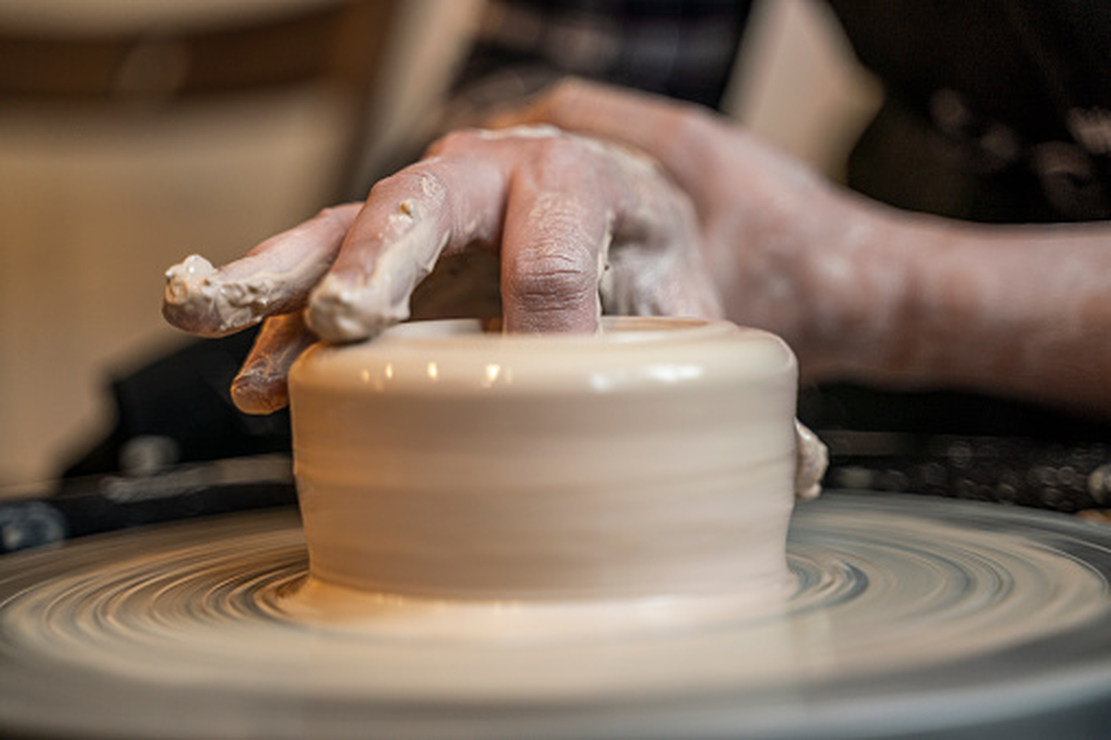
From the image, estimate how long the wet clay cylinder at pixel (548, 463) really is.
11 cm
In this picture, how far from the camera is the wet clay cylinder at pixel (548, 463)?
38 cm
